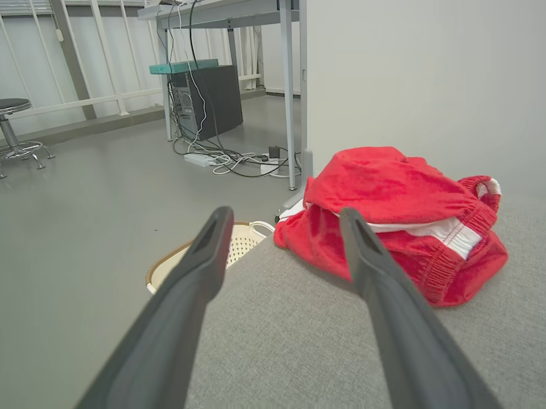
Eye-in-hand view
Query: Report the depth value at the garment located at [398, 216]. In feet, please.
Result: Approx. 0.7 ft.
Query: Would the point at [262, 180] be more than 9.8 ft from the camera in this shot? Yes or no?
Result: No.
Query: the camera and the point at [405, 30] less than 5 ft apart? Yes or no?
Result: Yes.
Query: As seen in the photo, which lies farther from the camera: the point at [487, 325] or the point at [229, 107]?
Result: The point at [229, 107].
